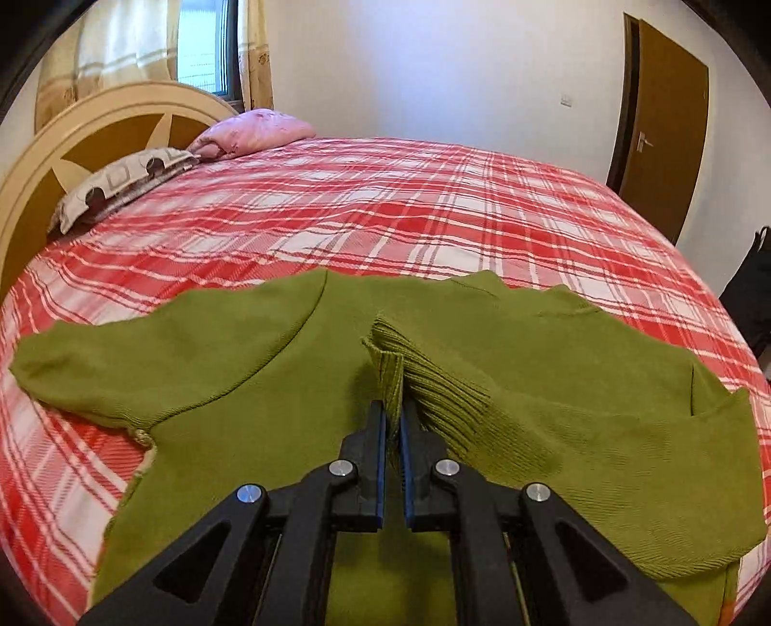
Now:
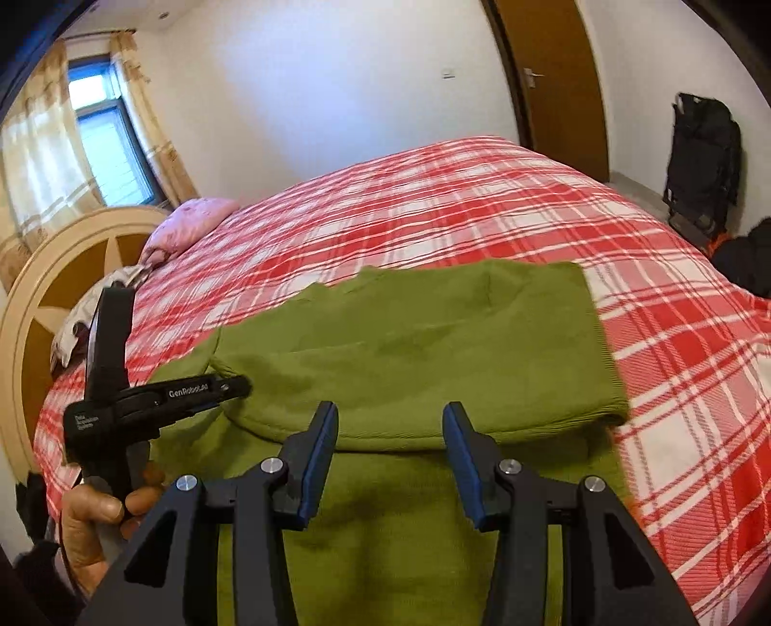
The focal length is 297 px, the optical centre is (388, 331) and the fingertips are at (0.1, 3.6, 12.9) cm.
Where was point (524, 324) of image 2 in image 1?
[734, 445]
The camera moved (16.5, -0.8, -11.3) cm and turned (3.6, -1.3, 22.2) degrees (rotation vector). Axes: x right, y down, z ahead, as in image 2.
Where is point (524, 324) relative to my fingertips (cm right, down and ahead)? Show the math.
Match in image 1: (734, 445)
Lens distortion: too large to triangulate
Depth by eye: about 19.8 cm
Right of the camera: about 9.8 cm
Down from the camera: about -0.5 cm
From the fingertips = (right, down, depth) - fingertips = (9.8, -0.5, 19.8) - (0.1, 3.6, 12.9) = (9.7, -4.1, 6.9) cm
If I closed now, would that point be between the fingertips? no
